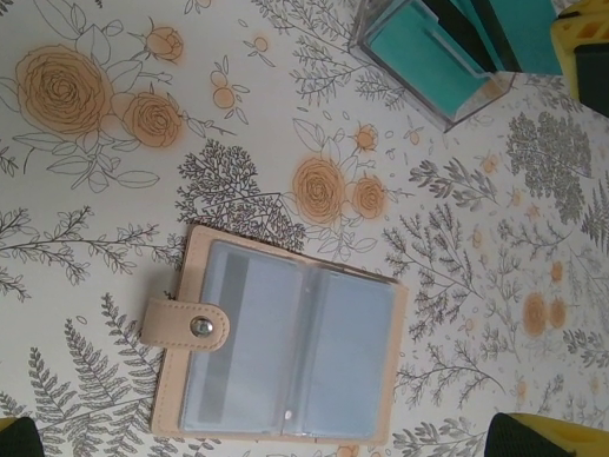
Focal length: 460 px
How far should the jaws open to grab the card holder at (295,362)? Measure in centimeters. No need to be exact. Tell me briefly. Best guess: 10 centimetres.
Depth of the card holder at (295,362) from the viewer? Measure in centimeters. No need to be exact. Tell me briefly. Somewhere near 25 centimetres.
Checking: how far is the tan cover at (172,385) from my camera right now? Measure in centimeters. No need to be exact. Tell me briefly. Roughly 22 centimetres from the viewpoint.
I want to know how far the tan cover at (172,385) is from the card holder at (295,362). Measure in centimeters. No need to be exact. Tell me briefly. Best guess: 7 centimetres.
